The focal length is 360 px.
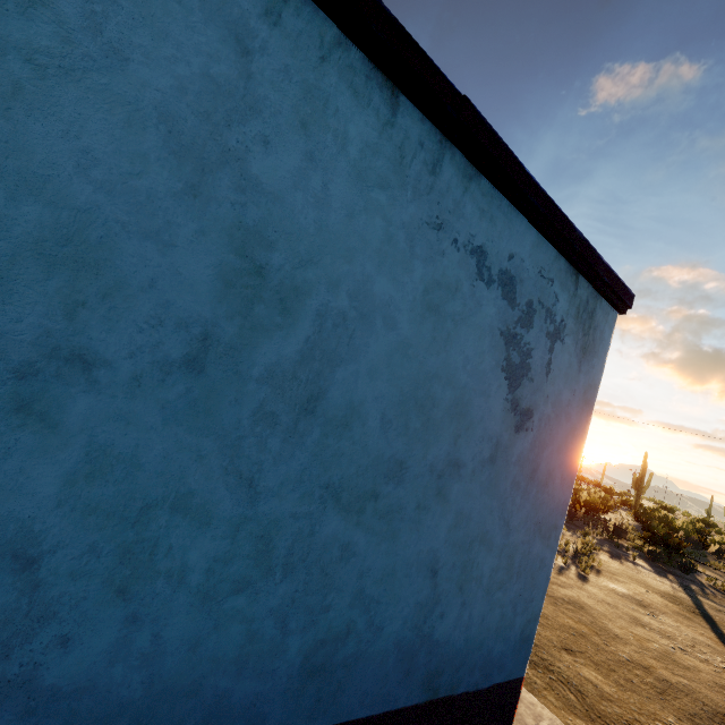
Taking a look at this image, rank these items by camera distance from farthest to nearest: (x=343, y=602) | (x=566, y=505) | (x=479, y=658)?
1. (x=566, y=505)
2. (x=479, y=658)
3. (x=343, y=602)

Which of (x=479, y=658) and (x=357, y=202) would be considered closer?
(x=357, y=202)

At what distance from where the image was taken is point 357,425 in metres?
2.33

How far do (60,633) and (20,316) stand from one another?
136 centimetres

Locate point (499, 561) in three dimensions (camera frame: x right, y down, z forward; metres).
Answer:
(1.24, 1.81, 3.29)

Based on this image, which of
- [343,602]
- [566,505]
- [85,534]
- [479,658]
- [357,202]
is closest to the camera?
[85,534]

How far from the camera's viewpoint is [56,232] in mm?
1455

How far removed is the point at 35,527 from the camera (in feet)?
4.91

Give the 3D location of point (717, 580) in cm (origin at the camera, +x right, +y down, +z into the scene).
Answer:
(1713, 1052, 1748)

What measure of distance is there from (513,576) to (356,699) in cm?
178

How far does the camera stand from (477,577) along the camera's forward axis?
3139 millimetres

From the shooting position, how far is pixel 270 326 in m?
1.96

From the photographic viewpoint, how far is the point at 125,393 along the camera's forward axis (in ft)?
5.34

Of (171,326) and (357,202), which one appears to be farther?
(357,202)

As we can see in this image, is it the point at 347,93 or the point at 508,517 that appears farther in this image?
the point at 508,517

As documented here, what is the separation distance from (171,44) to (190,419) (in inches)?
67.1

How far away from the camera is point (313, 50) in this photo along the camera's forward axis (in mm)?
1966

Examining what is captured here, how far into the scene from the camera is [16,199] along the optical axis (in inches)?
54.5

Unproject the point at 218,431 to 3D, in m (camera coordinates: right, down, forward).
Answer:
(-0.74, 0.35, 1.86)

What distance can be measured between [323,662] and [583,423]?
11.0 ft

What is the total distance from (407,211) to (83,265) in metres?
1.81

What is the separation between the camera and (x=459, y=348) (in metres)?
2.78

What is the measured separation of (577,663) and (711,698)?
2.60m
